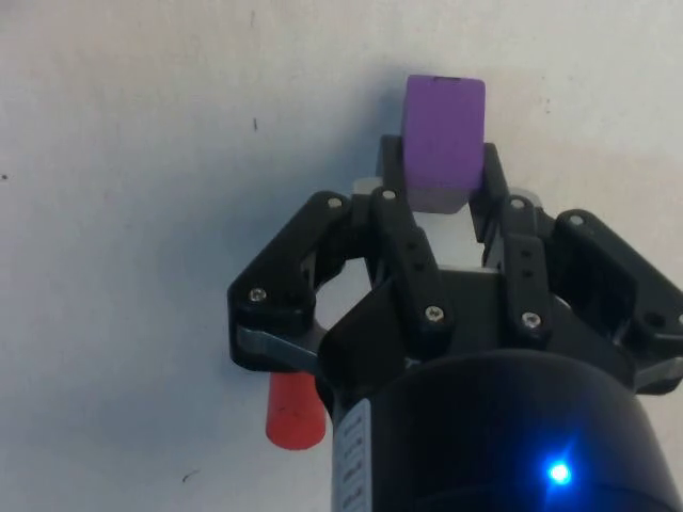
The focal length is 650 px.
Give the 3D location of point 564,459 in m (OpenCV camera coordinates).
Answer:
(0.035, 0.030, 0.103)

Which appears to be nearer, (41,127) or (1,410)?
(41,127)

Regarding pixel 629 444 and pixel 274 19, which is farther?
pixel 274 19

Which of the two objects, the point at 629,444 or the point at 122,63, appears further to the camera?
the point at 122,63

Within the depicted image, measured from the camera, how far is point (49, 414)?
1.234 ft

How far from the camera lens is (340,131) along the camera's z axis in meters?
0.281

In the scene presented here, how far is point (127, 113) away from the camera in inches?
10.75

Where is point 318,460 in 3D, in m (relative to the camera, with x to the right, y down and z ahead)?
(-0.016, 0.122, 0.412)

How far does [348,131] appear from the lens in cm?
28.1

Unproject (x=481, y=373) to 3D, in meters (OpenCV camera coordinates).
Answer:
(0.025, 0.019, 0.118)

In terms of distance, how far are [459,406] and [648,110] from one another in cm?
22.3

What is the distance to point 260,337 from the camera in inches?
6.11

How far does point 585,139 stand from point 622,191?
3.6cm

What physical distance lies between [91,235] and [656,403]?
334mm

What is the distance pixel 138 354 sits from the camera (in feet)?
1.155

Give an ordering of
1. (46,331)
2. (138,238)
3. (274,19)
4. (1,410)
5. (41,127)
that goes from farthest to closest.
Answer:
(1,410)
(46,331)
(138,238)
(41,127)
(274,19)

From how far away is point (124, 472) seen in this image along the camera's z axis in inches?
16.15

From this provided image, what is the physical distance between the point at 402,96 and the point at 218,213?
0.100 m

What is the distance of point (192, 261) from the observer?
31.8 cm

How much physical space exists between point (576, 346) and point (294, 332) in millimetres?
64

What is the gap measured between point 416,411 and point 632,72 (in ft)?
0.716

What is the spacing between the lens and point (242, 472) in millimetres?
416

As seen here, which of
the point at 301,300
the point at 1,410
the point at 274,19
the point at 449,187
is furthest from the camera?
the point at 1,410
